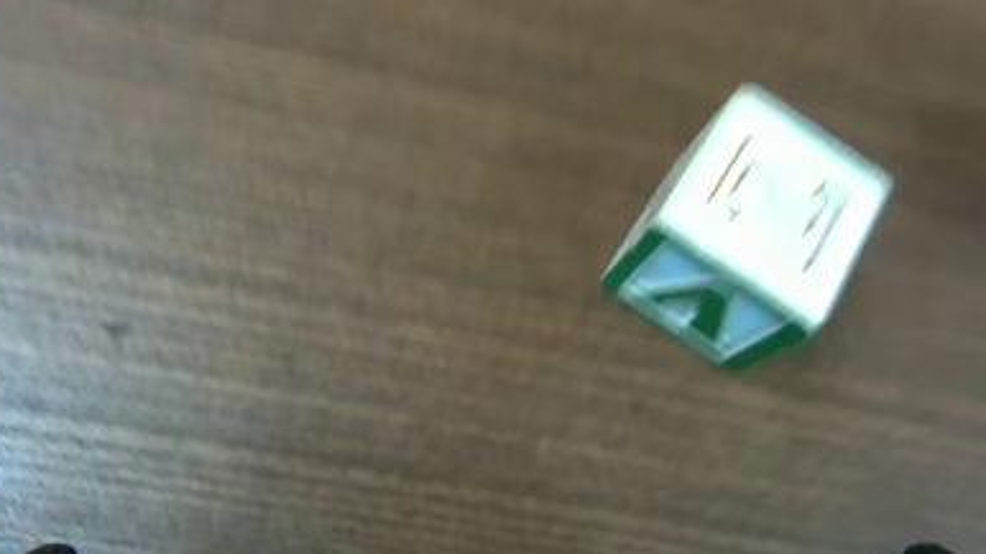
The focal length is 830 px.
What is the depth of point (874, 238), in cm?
17.1
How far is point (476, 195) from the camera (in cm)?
15.7
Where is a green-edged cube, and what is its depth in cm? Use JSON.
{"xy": [736, 256], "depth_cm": 12.8}
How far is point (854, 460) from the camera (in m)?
0.154
